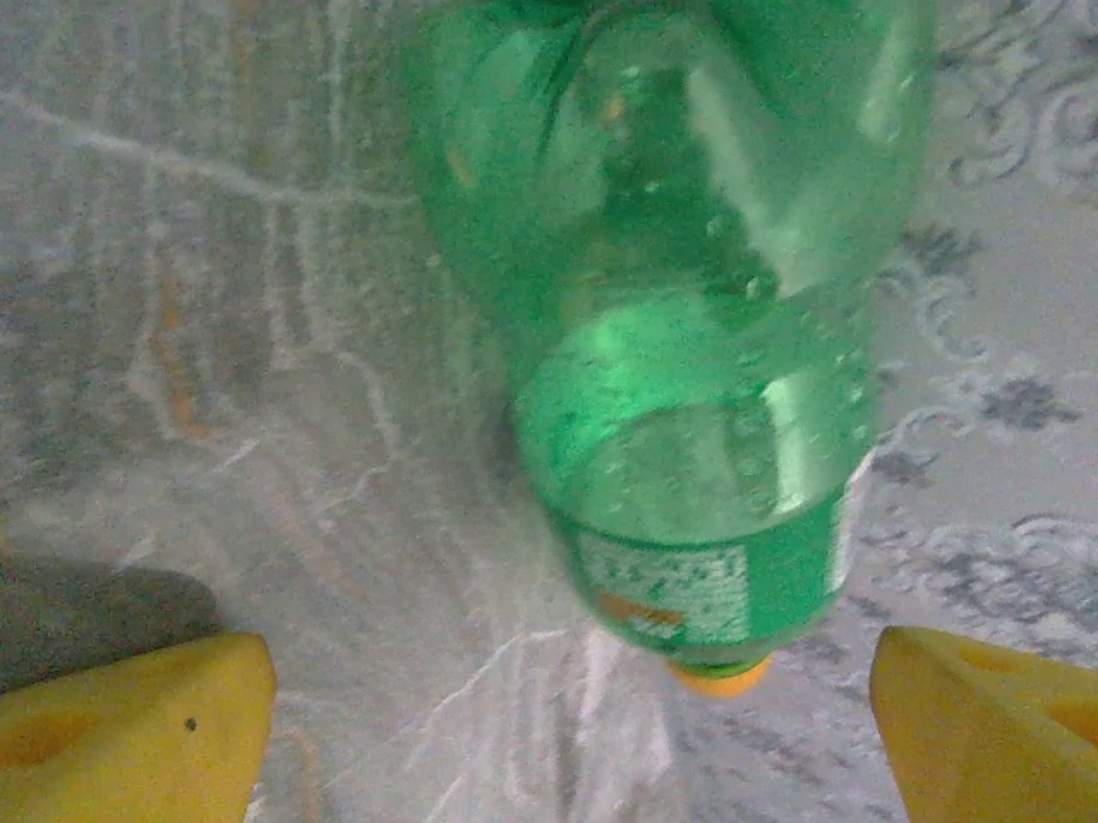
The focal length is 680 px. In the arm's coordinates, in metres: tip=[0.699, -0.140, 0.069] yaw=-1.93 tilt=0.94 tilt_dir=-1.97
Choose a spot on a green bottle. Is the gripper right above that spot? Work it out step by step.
Green bottle: at (687, 343)
Going straight down, the gripper lands at: (378, 557)
Gap right in the picture: about 0.014 m
Gap up in the picture: about 0.044 m
Picture right, in the arm's axes = (cos(yaw), sin(yaw)) = (cos(-1.93), sin(-1.93)) = (-0.352, -0.936)
Picture up, in the arm's axes = (-sin(yaw), cos(yaw)) = (0.936, -0.352)
Move = gap right * picture right + gap up * picture up = 0.014 * (-0.352, -0.936) + 0.044 * (0.936, -0.352) = (0.036, -0.029) m
New position = tip + move = (0.699, -0.140) + (0.036, -0.029) = (0.735, -0.169) m
Length of the move = sqrt(0.036^2 + (-0.029)^2) = 0.046 m
Lined up (within 0.02 m)? 0.046 >= 0.02, so no
